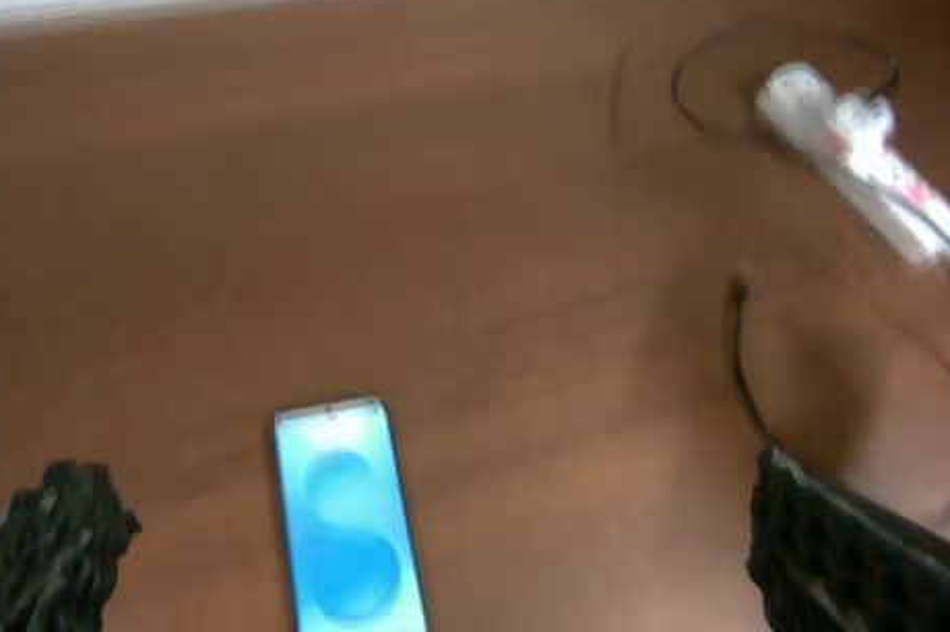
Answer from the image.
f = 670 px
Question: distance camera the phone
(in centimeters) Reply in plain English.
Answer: Relative to the camera, the phone sits at a depth of 41.8 cm.

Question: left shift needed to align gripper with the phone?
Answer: yes

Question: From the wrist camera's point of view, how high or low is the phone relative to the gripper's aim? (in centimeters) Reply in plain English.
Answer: The up/down move of the end effector in its own frame that lines it up with the phone is 25.4 cm down.

